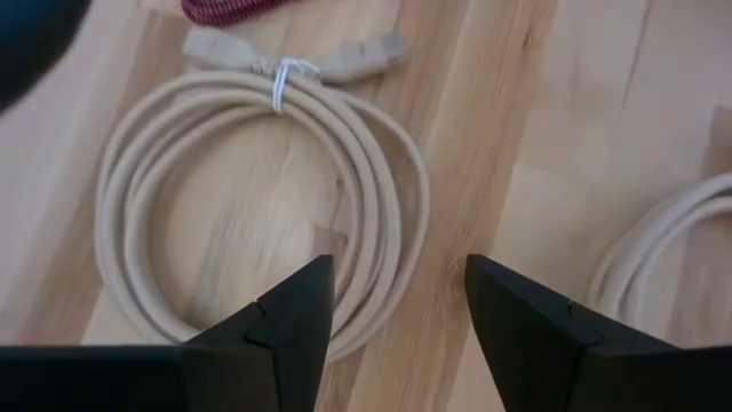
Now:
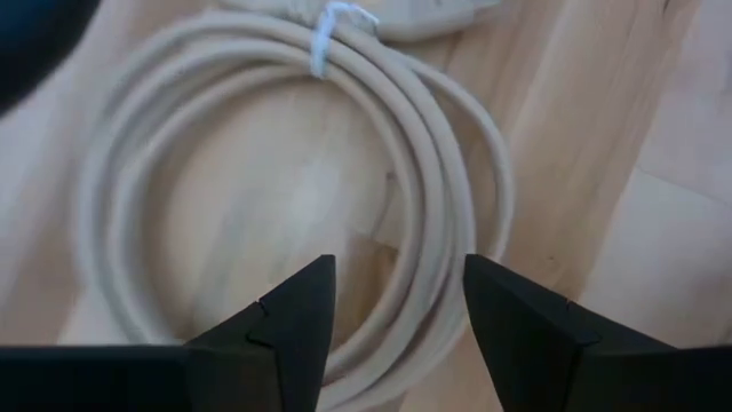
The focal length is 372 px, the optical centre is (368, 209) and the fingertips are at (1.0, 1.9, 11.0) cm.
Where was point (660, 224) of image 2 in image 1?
[539, 203]
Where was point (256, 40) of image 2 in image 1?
[230, 89]
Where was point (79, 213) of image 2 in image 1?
[99, 229]
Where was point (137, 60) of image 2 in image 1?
[140, 110]
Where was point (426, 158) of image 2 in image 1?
[363, 171]
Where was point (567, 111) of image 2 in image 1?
[465, 126]
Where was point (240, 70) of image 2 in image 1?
[220, 111]
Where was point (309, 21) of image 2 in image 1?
[269, 73]
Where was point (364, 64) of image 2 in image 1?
[313, 102]
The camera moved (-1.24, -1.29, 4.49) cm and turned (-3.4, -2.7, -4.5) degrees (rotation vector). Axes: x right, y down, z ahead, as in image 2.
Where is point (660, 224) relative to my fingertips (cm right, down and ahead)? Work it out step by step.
In image 1: (539, 203)
Lens distortion: small
Corrected for the turn = (539, 203) rotated by (3.4, 2.7, 4.5) degrees = (562, 195)
Parallax in x = 562 - 660 = -98 px
Pixels from centre = 562 - 368 = 194 px
Depth = (focal length * move right - pixels from centre * move ahead) / parallax = (372 * (-1.24) - 194 * 4.49) / (-98) = (-461.28 - 871.06) / (-98) = -1332.34 / (-98) = 13.6 cm
Right of the camera = (x - centre x) * depth / focal length = (660 - 368) * 13.6 / 372 = 10.7 cm
Down from the camera = (y - centre y) * depth / focal length = (224 - 209) * 13.6 / 372 = 0.5 cm
From the fingertips = (right, down, depth) - fingertips = (10.7, 0.5, 13.6) - (1.0, 1.9, 11.0) = (9.7, -1.4, 2.6) cm
Between the fingers? no
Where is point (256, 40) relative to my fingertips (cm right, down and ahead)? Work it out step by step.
In image 1: (230, 89)
Lens distortion: small
Corrected for the turn = (230, 89) rotated by (3.4, 2.7, 4.5) degrees = (258, 56)
Parallax in y = 56 - 40 = 16 px
Pixels from centre = 56 - 209 = -153 px
Depth = (focal length * move down - pixels from centre * move ahead) / parallax = (372 * (-1.29) - (-153) * 4.49) / 16 = (-479.88 - (-686.97)) / 16 = 207.09 / 16 = 12.9 cm
Right of the camera = (x - centre x) * depth / focal length = (256 - 368) * 12.9 / 372 = -3.9 cm
Down from the camera = (y - centre y) * depth / focal length = (40 - 209) * 12.9 / 372 = -5.9 cm
From the fingertips = (right, down, depth) - fingertips = (-3.9, -5.9, 12.9) - (1.0, 1.9, 11.0) = (-4.9, -7.8, 1.9) cm
Between the fingers? no
